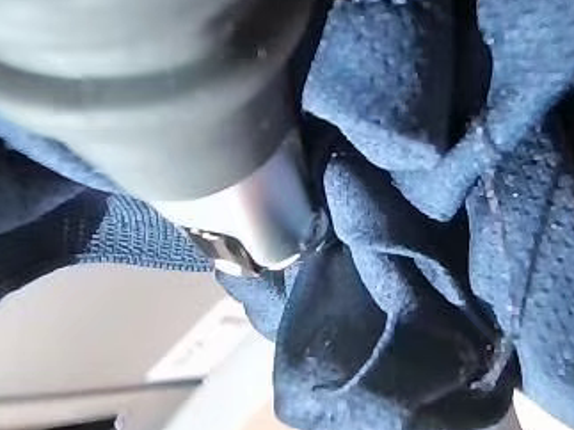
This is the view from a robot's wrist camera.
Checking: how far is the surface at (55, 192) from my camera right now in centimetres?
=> 10.8 cm
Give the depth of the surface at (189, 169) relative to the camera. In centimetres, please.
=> 7.7 cm
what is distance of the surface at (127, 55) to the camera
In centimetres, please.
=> 6.3 cm
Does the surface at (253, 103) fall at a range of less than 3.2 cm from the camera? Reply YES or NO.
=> NO
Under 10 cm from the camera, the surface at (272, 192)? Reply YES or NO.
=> YES
